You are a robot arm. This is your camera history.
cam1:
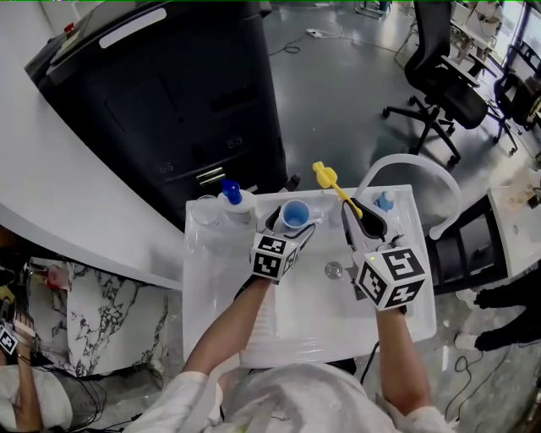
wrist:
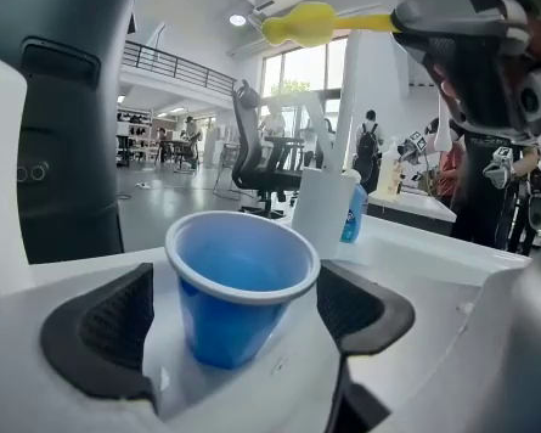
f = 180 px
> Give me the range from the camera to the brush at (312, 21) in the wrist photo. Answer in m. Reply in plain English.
The range from the camera to the brush at (312, 21) in the wrist photo is 0.08 m.
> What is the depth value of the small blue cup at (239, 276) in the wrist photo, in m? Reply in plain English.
The picture puts the small blue cup at (239, 276) in the wrist photo at a depth of 0.10 m.
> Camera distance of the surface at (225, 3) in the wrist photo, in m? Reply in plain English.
From the lens, the surface at (225, 3) in the wrist photo is about 2.97 m away.
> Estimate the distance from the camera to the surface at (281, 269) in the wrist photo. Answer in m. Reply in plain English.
The surface at (281, 269) in the wrist photo has a depth from the camera of 0.10 m.
